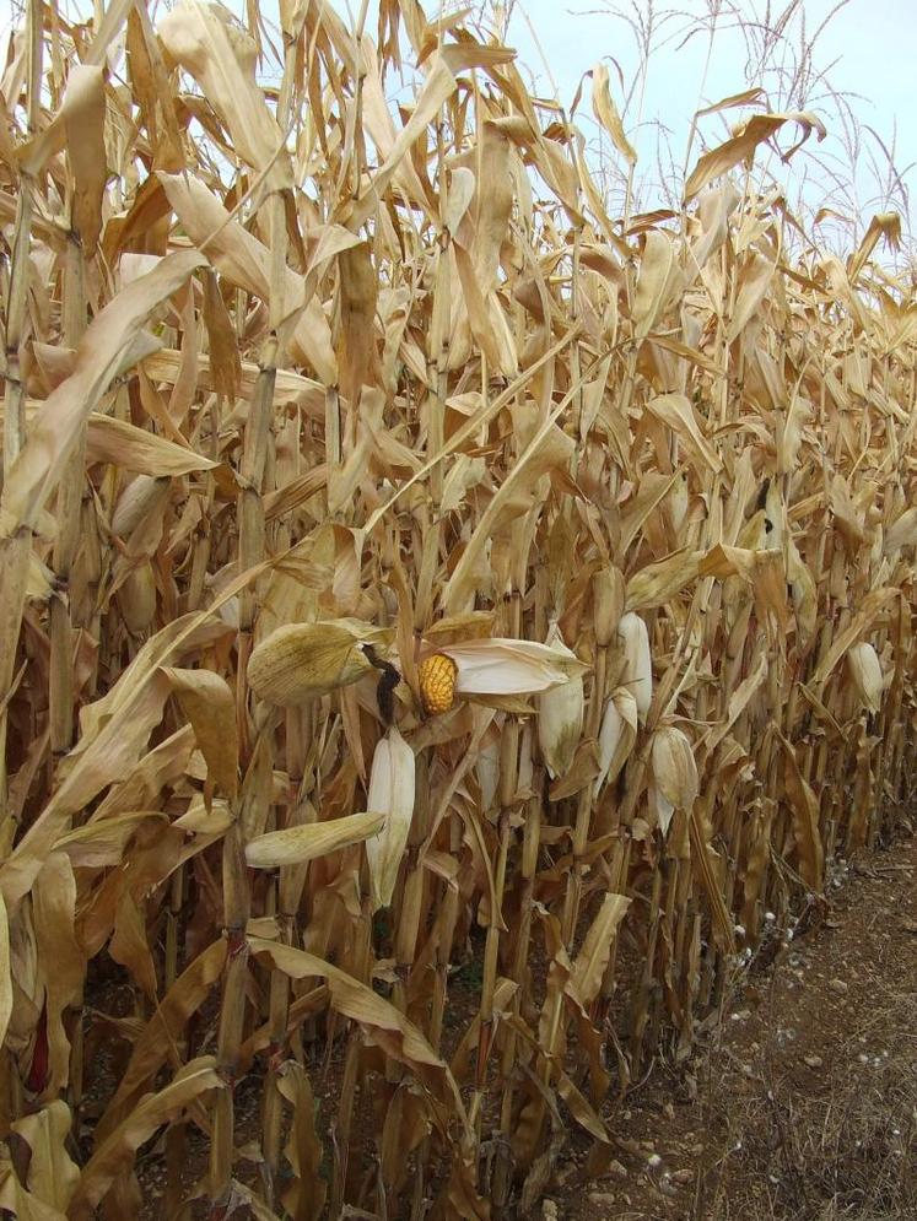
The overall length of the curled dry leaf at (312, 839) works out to 0.18 meters.
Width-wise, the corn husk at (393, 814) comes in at 0.05 meters.
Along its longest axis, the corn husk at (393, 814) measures 0.24 meters.
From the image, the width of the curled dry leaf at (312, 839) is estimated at 0.04 meters.
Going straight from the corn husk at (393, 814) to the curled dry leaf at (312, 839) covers 0.14 meters.
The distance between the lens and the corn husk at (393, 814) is 1.96 meters.
